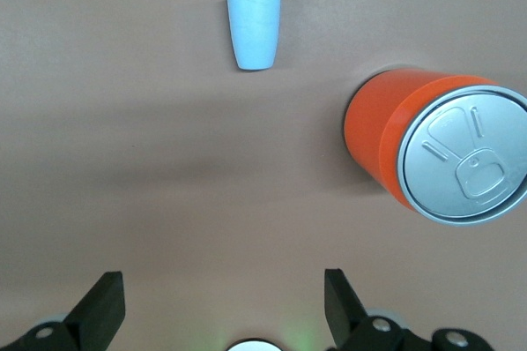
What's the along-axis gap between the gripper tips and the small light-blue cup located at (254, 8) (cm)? Roughly 31.8 cm
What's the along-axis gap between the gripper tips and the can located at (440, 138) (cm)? Roughly 21.4 cm
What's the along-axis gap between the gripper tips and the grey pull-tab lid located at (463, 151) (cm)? Roughly 21.5 cm
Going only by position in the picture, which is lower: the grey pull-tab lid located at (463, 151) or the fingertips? The fingertips
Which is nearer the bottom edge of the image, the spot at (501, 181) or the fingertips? The fingertips
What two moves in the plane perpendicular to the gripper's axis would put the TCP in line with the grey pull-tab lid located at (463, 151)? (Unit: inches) Right: 9.9 in, then up: 1.3 in
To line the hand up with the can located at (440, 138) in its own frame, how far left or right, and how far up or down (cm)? Right: 22.5 cm, then up: 4.9 cm
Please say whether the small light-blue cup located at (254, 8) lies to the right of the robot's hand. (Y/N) Y
